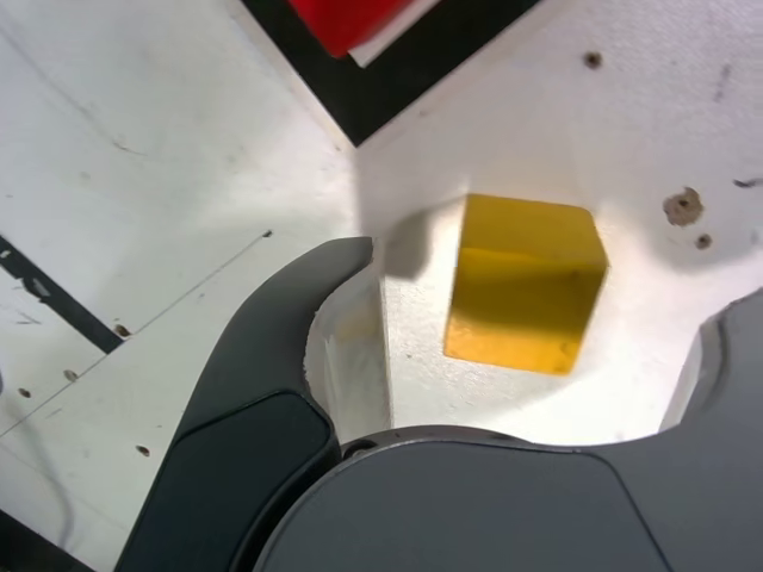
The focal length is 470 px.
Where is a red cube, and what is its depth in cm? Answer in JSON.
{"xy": [354, 20], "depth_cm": 10.0}
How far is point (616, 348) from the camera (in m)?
0.178
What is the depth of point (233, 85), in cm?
15.6
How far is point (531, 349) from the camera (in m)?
0.139
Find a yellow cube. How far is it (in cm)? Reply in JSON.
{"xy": [521, 283], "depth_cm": 12.8}
